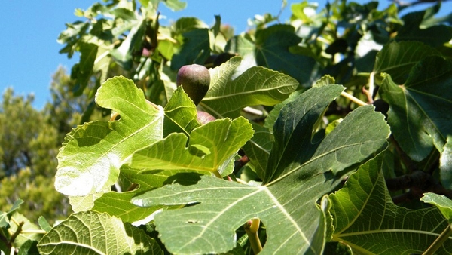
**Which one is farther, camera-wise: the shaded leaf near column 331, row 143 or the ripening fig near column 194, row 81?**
the ripening fig

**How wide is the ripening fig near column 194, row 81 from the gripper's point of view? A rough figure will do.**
4 cm

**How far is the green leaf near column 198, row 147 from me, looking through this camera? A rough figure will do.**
80 cm

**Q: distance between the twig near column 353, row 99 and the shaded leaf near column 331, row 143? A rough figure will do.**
36 cm

